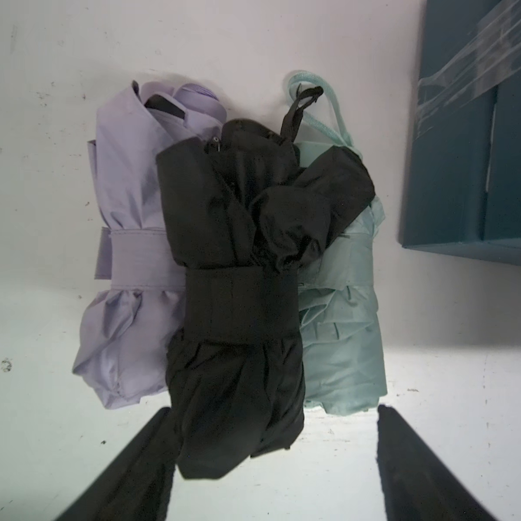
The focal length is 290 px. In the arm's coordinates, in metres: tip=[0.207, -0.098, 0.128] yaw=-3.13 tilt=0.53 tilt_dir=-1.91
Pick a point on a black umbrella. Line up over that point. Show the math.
Black umbrella: at (233, 270)
Going straight down, the gripper lands at: (267, 379)
Gap right in the picture ≈ -0.015 m
Gap up in the picture ≈ 0.045 m
Picture right, in the arm's axes = (cos(yaw), sin(yaw)) = (cos(-3.13), sin(-3.13)) = (-1.000, -0.012)
Picture up, in the arm's axes = (-sin(yaw), cos(yaw)) = (0.012, -1.000)
Move = gap right × picture right + gap up × picture up = -0.015 × (-1.000, -0.012) + 0.045 × (0.012, -1.000) = (0.016, -0.045) m
Goal = tip + move = (0.207, -0.098) + (0.016, -0.045) = (0.223, -0.143) m
Length of the move = √(0.016² + (-0.045)²) = 0.048 m
Lined up to begin with (within 0.02 m)? 0.048 ≥ 0.02, so no
